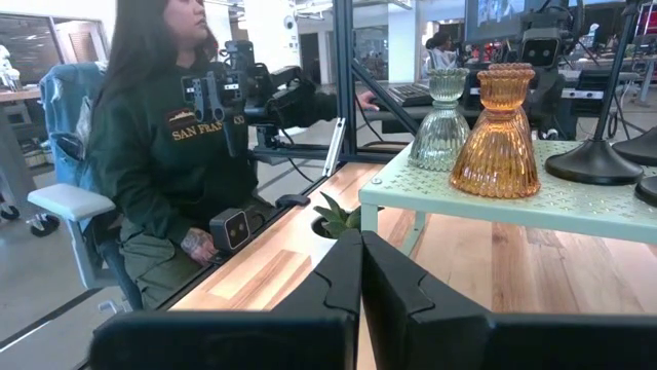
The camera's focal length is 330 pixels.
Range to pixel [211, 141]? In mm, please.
Roughly 654 mm
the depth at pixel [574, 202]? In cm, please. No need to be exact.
Roughly 24 cm
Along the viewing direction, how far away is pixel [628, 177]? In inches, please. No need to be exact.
Roughly 10 in
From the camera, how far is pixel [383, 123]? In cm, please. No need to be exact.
Roughly 100 cm
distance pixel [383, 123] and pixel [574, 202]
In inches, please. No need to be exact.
Roughly 31 in
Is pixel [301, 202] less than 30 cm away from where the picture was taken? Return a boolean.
False
